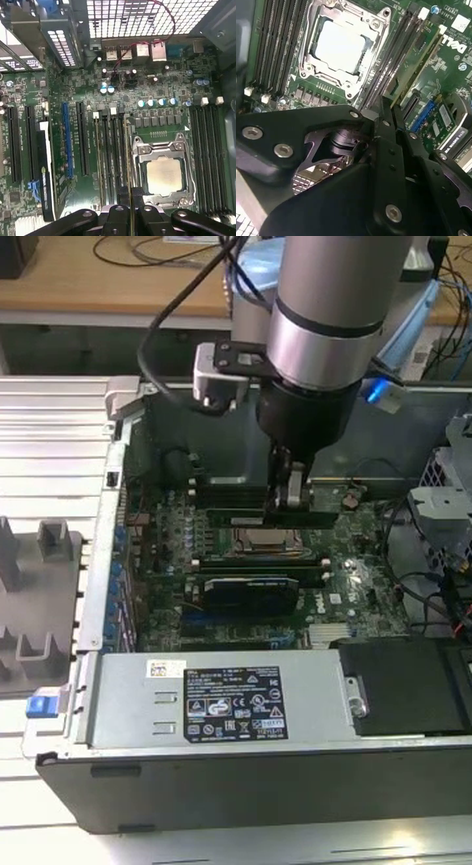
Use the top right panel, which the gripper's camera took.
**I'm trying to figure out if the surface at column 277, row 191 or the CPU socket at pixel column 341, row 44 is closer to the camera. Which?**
Looks like the surface at column 277, row 191.

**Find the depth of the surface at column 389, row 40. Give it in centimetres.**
Depth: 20.6 centimetres.

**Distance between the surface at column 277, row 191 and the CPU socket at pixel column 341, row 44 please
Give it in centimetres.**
17.0 centimetres

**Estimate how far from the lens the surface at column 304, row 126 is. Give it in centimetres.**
It's about 9.2 centimetres away.

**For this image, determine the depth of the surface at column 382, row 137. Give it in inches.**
Looks like 4.5 inches.

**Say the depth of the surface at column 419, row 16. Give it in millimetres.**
Somewhere near 176 millimetres.

